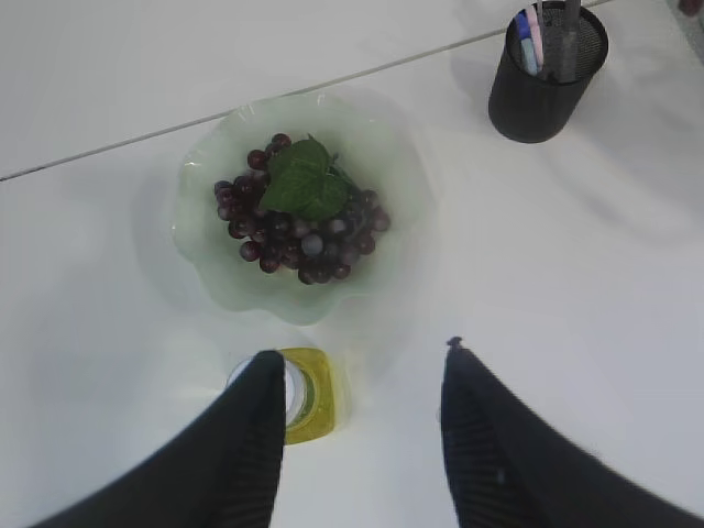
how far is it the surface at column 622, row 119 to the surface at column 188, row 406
498 mm
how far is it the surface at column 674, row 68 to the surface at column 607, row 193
159 mm
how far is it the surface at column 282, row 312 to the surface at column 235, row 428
389 mm
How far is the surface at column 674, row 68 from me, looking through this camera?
555 mm
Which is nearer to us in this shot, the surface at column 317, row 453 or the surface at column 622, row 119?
the surface at column 317, row 453
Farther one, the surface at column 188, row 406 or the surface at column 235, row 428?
the surface at column 188, row 406
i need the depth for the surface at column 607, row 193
519 mm
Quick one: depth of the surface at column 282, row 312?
471 mm
